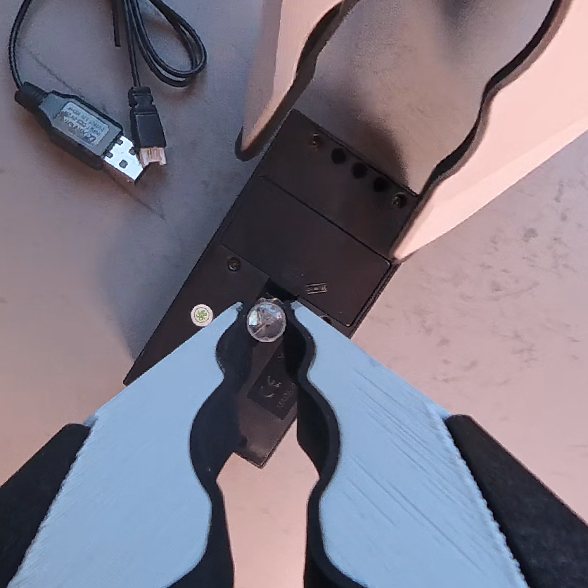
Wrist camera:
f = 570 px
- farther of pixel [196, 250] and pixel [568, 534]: pixel [196, 250]
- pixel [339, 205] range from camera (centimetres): 18.7
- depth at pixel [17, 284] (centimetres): 20.6
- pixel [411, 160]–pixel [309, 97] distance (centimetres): 4.2
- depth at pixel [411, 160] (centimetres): 21.2
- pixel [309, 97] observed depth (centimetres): 21.0
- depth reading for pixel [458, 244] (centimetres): 21.4
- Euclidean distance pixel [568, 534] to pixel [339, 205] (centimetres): 13.0
